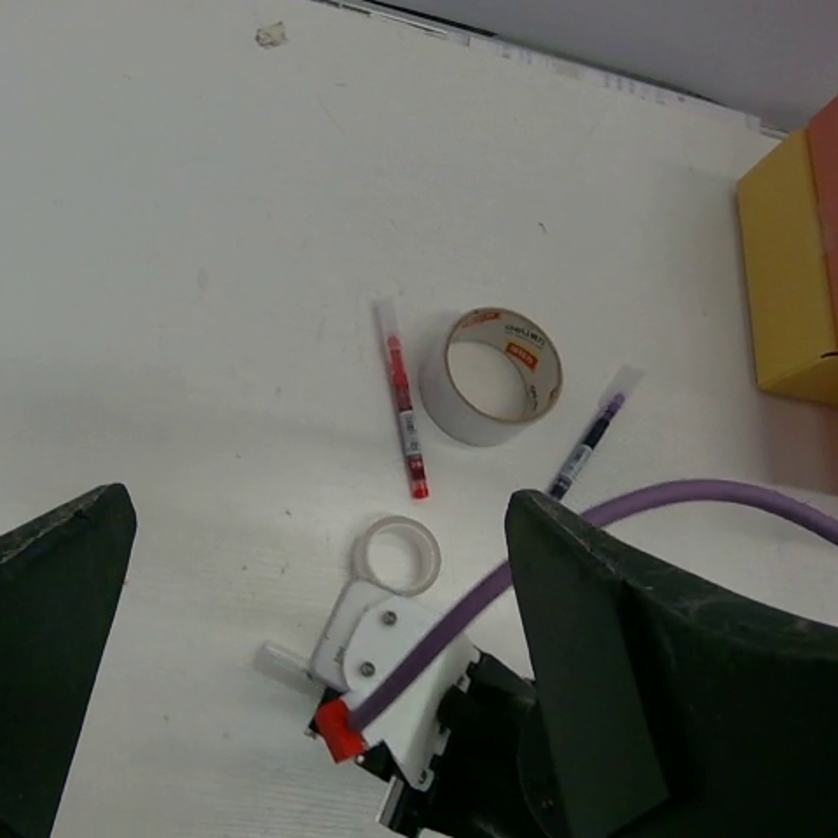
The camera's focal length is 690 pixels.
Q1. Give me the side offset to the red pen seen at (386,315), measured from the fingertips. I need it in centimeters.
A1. 3.5 cm right, approximately.

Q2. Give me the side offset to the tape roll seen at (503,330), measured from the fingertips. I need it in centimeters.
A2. 11.6 cm right, approximately.

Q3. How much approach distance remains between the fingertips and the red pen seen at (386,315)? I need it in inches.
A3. That'd be 11.3 in.

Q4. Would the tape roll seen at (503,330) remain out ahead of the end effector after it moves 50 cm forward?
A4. no

